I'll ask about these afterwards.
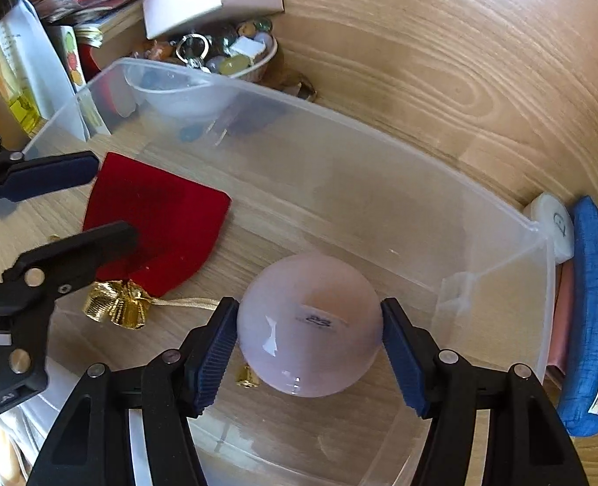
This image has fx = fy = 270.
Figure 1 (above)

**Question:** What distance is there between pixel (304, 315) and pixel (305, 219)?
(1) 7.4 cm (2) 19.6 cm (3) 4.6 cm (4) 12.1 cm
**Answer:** (1)

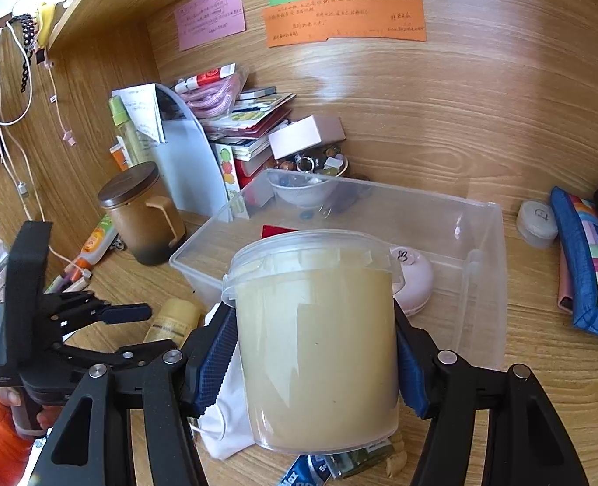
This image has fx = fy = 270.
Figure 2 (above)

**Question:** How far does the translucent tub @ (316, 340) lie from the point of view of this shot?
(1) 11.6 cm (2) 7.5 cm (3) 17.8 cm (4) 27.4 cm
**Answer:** (2)

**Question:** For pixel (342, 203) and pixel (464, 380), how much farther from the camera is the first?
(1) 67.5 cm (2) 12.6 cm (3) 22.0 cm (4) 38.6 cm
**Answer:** (3)

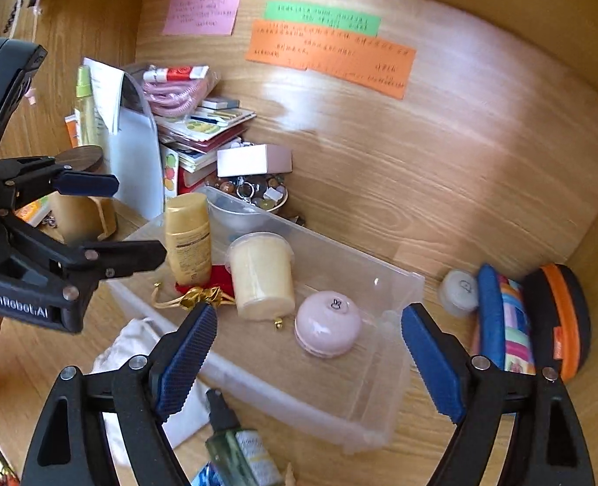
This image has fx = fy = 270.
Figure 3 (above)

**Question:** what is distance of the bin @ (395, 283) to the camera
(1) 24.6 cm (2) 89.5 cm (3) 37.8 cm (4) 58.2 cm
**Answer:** (1)

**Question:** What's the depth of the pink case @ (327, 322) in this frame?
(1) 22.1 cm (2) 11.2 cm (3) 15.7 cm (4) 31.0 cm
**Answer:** (1)

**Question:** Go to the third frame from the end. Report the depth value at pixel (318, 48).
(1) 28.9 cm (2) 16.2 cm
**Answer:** (2)

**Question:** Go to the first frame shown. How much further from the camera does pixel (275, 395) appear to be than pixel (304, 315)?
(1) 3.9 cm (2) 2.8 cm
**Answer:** (2)

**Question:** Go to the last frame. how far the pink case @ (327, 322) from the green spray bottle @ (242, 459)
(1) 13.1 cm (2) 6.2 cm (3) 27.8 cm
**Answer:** (1)

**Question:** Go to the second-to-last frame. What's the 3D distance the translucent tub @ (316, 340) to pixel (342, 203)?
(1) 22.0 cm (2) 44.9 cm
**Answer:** (1)

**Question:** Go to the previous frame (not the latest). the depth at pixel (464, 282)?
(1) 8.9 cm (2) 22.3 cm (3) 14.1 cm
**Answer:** (2)

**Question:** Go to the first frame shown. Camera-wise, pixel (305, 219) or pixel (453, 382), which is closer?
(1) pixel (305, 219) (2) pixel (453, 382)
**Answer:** (2)

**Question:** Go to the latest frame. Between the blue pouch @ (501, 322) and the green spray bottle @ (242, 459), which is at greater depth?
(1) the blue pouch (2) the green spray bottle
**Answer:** (1)

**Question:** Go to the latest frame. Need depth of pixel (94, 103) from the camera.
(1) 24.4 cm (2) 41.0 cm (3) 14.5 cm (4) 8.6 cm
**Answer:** (1)

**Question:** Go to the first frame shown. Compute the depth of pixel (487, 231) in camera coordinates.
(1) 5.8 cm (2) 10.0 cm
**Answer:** (2)

